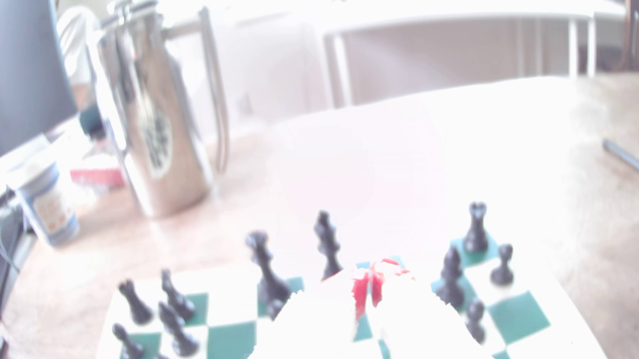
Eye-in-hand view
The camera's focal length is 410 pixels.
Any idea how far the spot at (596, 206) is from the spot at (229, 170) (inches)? 16.5in
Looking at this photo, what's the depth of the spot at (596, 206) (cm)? 31.9cm
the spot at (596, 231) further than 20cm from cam yes
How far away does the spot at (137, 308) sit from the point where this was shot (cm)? 26.5cm
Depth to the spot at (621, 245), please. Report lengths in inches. 10.4in
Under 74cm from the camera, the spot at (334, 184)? yes
